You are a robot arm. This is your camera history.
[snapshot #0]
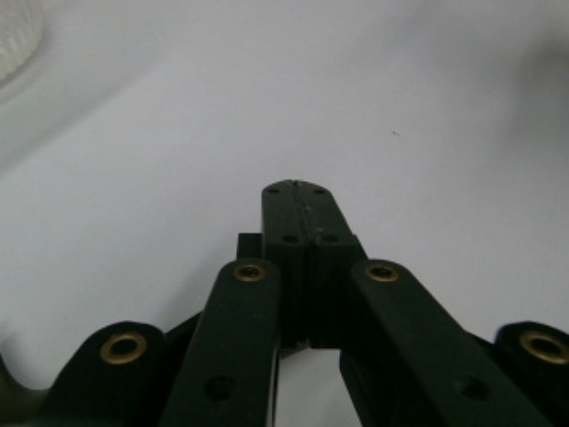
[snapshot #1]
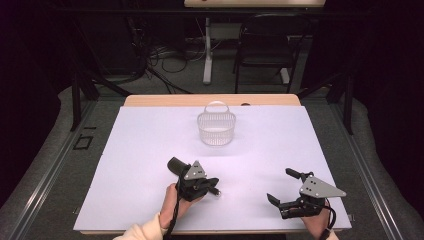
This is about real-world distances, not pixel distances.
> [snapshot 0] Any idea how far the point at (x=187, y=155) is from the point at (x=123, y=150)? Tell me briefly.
The distance is about 2.9 cm.
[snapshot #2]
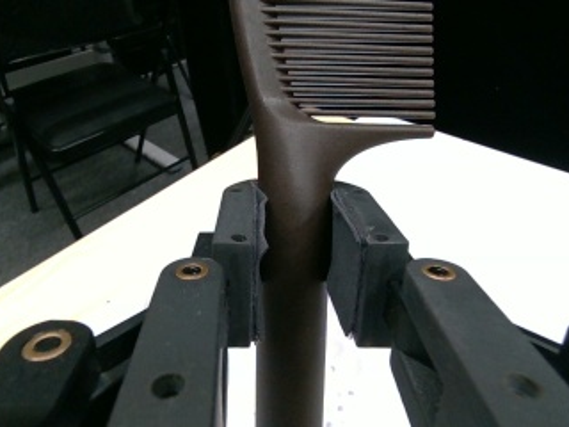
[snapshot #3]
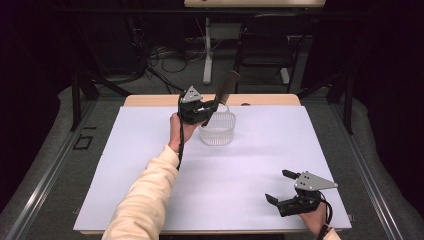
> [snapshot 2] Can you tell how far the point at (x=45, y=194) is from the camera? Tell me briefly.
The depth is 137.2 cm.
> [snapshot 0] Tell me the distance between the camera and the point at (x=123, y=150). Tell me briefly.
Around 17.1 cm.
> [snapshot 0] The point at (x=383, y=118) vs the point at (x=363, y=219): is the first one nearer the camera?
nope
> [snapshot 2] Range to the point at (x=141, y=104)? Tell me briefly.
102.2 cm or so.
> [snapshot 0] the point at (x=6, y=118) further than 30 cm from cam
nope
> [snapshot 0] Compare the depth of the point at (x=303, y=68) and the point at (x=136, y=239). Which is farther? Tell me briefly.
The point at (x=303, y=68).
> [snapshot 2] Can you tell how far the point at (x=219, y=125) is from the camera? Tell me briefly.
128.6 cm or so.
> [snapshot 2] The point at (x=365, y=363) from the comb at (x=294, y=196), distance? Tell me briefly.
It's about 18.7 cm.
